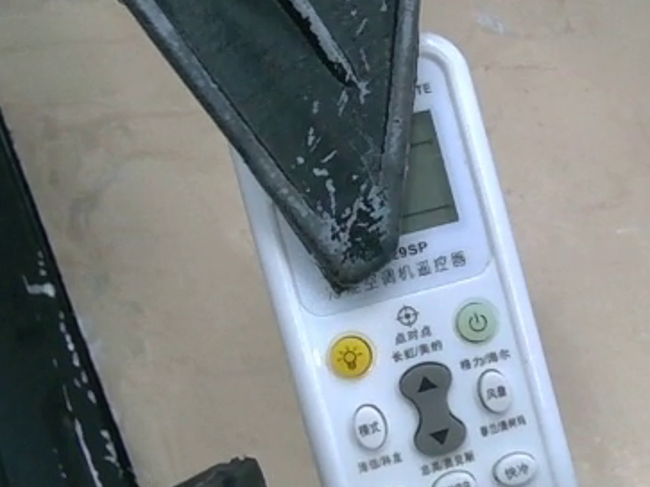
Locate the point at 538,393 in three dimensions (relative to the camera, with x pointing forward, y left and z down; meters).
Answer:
(0.146, -0.042, 0.029)

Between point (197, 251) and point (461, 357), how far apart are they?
24.2 cm

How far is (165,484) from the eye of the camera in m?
0.333

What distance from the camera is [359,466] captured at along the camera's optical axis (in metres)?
0.147

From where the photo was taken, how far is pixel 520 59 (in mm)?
428

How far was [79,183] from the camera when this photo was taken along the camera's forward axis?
1.269ft

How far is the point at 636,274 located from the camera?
37.8 cm

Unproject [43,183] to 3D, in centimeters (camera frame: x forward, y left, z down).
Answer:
(38.6, 12.3, -2.6)

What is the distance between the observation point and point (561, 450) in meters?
0.145

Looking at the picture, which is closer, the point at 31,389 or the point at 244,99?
the point at 244,99

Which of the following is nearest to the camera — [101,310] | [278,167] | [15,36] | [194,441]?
[278,167]

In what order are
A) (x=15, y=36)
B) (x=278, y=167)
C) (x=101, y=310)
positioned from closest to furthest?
(x=278, y=167)
(x=101, y=310)
(x=15, y=36)

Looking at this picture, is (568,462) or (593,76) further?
(593,76)

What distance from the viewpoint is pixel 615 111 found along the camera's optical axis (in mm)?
417

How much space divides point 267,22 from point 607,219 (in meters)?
0.291

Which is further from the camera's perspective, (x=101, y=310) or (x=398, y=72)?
(x=101, y=310)

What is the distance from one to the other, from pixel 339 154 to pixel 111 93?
0.287 meters

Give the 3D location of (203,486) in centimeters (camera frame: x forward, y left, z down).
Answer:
(12.1, 1.8, 3.7)

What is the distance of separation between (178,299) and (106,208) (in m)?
0.055

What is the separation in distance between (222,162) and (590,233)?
0.185m

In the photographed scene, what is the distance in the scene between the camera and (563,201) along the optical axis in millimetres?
393

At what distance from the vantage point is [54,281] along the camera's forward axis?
0.366m

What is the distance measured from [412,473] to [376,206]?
5.1 centimetres
